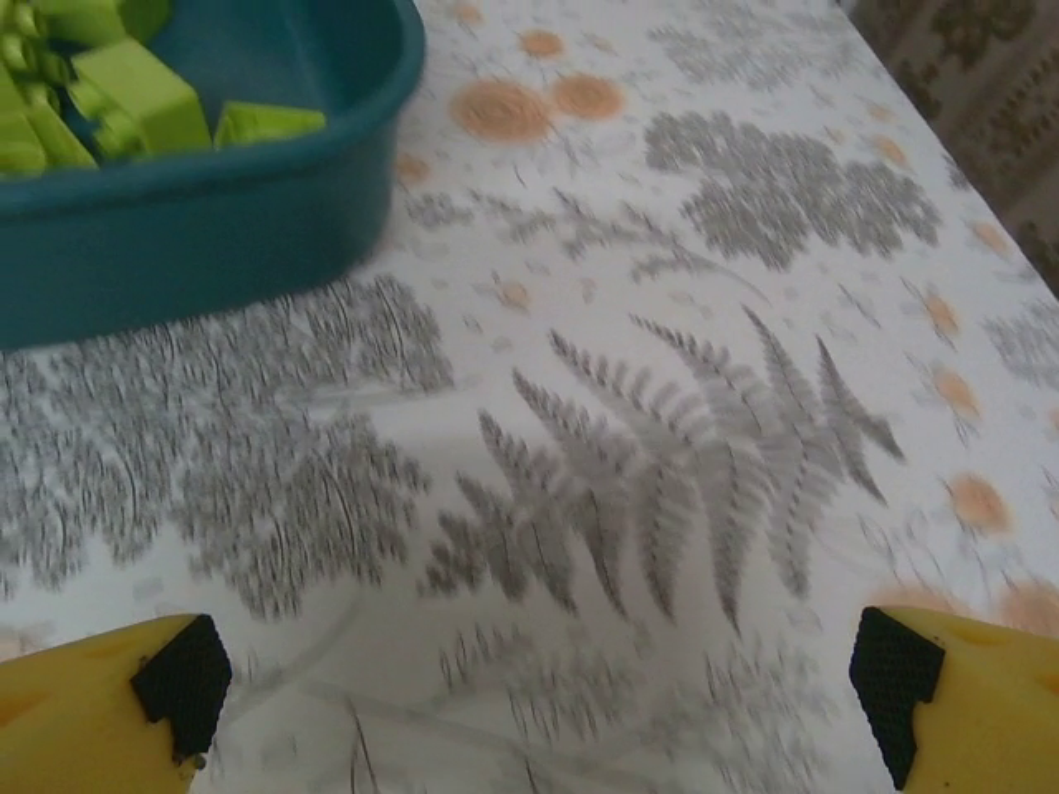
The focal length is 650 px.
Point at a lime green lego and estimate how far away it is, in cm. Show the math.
Position in the image: (149, 114)
Opposite edges: (92, 119), (189, 86)
Size in the image = √((189 − 92)² + (119 − 86)²) = 102 px
True size ≈ 3.1 cm
Distance = focal length × true size / size in the image = 650 × 3.1 / 102 = 19.8 cm
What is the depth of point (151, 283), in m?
0.16
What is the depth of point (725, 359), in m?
0.21
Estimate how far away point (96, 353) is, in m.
0.18
